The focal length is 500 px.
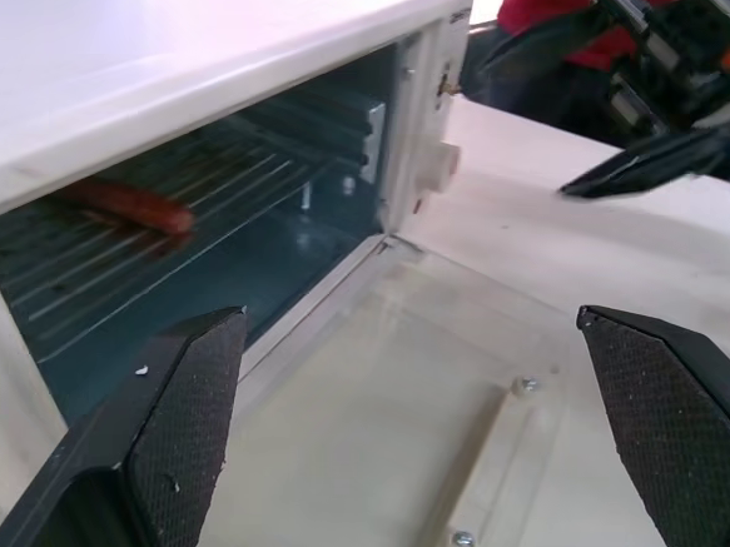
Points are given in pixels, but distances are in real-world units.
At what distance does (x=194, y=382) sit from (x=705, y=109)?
0.837 feet

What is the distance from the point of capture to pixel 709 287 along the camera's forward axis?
0.416 m

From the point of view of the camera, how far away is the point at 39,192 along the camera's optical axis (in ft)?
0.373

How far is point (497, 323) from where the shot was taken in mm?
343

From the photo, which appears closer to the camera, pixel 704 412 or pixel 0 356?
pixel 704 412

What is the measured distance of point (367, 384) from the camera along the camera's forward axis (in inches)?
11.43

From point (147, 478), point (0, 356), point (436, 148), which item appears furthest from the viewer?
point (436, 148)

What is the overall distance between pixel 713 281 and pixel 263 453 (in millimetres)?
404

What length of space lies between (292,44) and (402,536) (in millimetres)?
216

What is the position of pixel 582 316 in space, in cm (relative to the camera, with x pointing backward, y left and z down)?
(-10.3, -4.5, 0.9)

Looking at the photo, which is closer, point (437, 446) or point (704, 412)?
point (704, 412)

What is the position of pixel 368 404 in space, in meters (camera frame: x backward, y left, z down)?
(-0.280, -0.002, 0.075)

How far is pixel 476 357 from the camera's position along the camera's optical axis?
0.317 metres

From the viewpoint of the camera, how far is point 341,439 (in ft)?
0.861

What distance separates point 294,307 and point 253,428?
0.248 feet

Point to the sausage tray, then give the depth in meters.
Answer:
(133,255), 0.258 meters

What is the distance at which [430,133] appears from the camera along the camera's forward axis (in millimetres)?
330

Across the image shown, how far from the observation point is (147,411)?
0.208ft
